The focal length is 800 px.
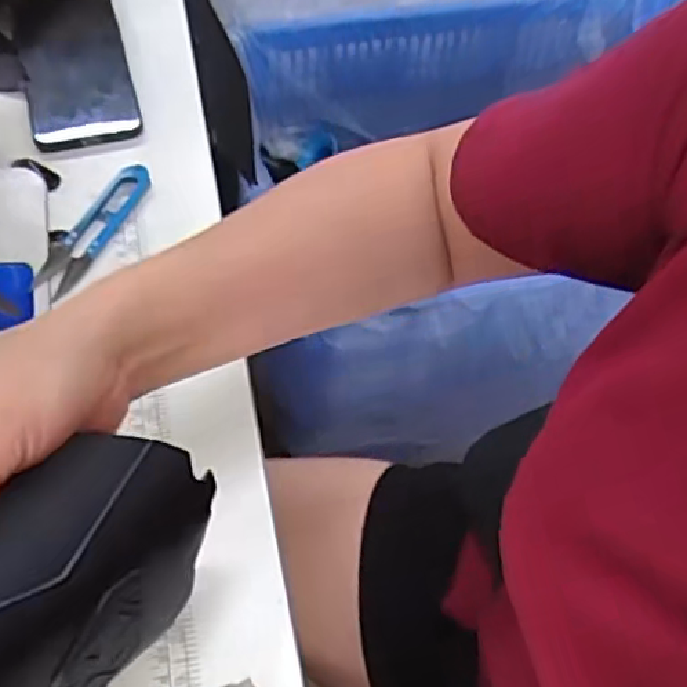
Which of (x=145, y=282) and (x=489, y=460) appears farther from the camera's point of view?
(x=489, y=460)

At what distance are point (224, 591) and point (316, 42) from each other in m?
0.826

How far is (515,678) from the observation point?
1.355 feet

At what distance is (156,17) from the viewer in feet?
2.326

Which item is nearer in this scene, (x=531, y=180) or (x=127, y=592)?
(x=127, y=592)

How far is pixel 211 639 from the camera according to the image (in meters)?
0.405

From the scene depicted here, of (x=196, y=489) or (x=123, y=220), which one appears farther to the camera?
(x=123, y=220)

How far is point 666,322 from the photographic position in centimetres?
27.3

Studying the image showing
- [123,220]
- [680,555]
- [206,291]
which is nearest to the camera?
[680,555]

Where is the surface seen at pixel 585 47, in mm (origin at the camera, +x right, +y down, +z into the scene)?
(338, -413, 1124)

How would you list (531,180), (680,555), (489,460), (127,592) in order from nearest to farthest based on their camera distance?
(680,555), (127,592), (531,180), (489,460)

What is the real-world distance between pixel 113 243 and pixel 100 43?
0.238 m

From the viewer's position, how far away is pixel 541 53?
3.665 feet

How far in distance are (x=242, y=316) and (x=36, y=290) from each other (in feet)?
0.694

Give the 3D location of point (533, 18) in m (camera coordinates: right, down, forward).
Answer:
(0.253, -0.433, 1.072)

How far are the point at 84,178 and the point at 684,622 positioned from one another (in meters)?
0.482

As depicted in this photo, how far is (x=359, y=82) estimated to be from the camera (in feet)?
3.601

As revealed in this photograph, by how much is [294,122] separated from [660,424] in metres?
0.946

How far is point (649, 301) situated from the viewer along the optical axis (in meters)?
0.288

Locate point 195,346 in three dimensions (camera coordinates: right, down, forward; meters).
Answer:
(-0.066, 0.002, 0.353)

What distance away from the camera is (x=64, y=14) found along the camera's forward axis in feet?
2.197

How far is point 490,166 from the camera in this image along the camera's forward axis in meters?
0.389

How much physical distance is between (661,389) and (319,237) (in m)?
0.184
